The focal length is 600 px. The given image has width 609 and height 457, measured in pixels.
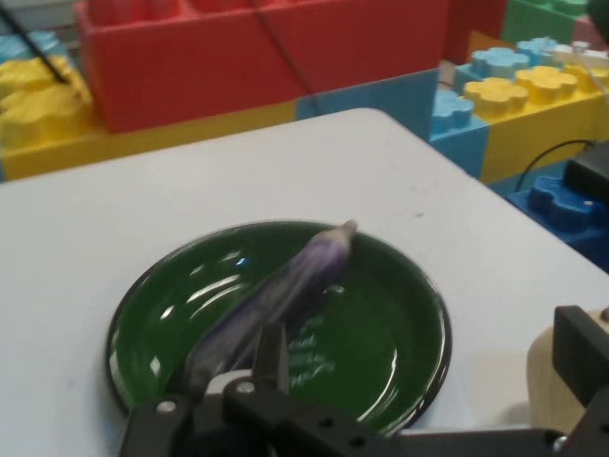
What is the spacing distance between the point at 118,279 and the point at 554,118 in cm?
114.5

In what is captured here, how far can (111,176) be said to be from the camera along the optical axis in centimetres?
61.0

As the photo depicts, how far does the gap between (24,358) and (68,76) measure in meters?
0.706

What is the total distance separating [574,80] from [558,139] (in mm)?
132

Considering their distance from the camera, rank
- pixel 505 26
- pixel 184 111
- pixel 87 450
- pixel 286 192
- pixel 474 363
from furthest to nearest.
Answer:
pixel 505 26
pixel 184 111
pixel 286 192
pixel 474 363
pixel 87 450

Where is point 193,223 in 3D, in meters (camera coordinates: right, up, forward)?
(-0.100, 0.005, 0.544)

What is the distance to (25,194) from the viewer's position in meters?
0.581

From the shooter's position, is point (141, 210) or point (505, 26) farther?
point (505, 26)

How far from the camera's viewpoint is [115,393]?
35.6 cm

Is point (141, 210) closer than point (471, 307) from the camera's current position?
No

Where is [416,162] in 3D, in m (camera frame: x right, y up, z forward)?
(0.118, 0.070, 0.637)

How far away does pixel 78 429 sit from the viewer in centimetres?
36.4

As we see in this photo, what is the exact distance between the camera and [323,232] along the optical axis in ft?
1.542

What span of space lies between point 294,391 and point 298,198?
23.5cm

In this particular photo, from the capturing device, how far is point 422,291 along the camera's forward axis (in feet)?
1.398

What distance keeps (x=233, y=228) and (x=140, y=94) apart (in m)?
0.472

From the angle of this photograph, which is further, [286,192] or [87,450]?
[286,192]

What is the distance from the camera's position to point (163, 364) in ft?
1.316

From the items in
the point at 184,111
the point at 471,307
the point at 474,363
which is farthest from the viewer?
the point at 184,111

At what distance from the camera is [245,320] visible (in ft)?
1.322

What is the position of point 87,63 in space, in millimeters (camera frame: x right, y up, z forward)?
(-320, 244, 902)

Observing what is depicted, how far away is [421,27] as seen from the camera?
1.031 metres

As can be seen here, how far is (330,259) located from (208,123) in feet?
1.857
